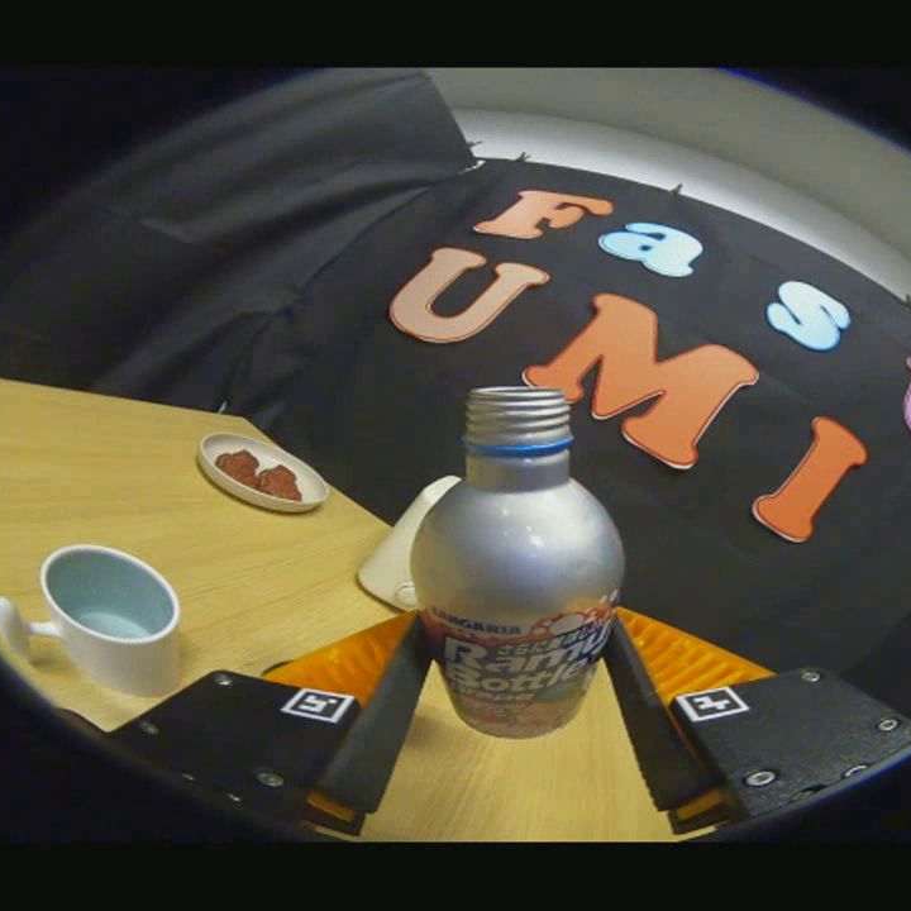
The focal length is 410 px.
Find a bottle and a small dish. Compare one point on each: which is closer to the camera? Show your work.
Bottle: at (515, 548), depth ≈ 10.2 cm
Small dish: at (218, 444), depth ≈ 46.8 cm
Depths: 10.2 < 46.8
Closer: bottle
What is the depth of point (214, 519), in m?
0.35
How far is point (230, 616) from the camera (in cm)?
25.1
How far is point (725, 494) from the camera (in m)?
0.63
